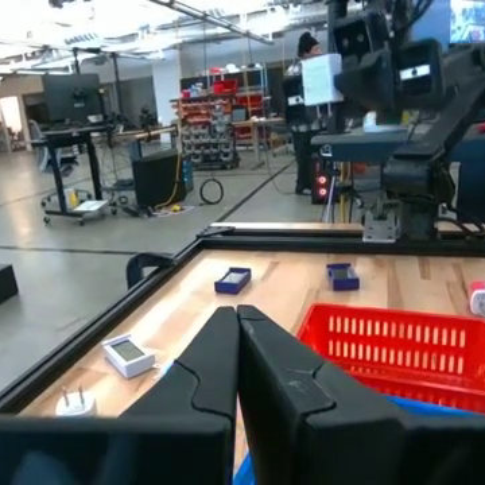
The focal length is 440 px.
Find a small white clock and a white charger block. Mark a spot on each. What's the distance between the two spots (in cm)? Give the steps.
Small white clock: pixel (128, 357), depth ~ 45.3 cm
White charger block: pixel (322, 66), depth ~ 44.1 cm
Gap across the image ~ 35.8 cm
Depth gap = 45.3 - 44.1 = 1.2 cm
Distance = sqrt(gap across the image**2 + depth gap**2) = sqrt(35.8**2 + 1.2**2) = 35.8 cm
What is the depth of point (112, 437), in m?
0.034
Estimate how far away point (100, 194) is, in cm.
473.9
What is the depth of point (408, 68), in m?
0.461
